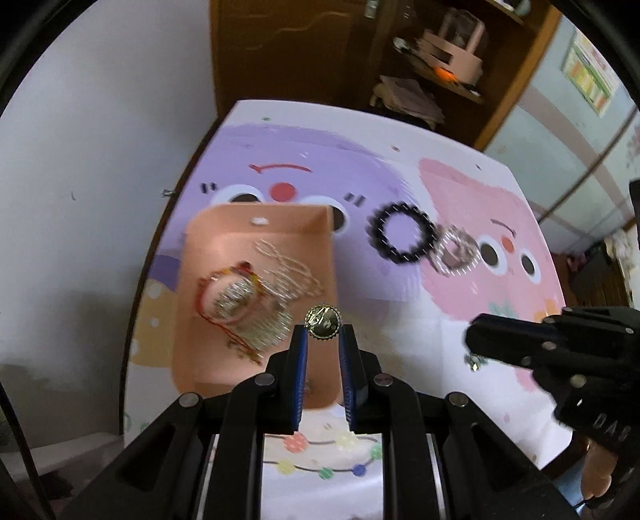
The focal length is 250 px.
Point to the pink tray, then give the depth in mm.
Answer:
[192,280], 203 mm

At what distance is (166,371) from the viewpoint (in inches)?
7.09

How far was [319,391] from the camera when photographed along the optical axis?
0.187 meters

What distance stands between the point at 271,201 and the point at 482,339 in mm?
253

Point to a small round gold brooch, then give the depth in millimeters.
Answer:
(323, 321), 125 millimeters

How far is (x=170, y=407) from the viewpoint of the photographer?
6.1 centimetres

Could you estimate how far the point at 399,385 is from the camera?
0.076 metres

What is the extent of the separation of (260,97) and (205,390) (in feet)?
4.973

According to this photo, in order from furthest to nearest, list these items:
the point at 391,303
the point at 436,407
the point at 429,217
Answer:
the point at 429,217, the point at 391,303, the point at 436,407

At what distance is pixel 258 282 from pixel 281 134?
254 millimetres

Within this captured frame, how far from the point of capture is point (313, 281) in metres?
0.233

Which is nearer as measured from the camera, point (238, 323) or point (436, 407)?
point (436, 407)

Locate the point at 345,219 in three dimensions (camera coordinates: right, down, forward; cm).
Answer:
(3.1, -6.0, 28.1)

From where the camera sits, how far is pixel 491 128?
617 mm

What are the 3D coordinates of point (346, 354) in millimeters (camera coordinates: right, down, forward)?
(12, 34, 97)

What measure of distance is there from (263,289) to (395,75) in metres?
1.394

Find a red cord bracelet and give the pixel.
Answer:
[228,296]

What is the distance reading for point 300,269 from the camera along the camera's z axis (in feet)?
0.784

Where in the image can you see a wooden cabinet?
[320,52]

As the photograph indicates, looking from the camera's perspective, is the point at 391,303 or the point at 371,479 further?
the point at 391,303

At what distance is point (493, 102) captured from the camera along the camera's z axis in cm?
54.5
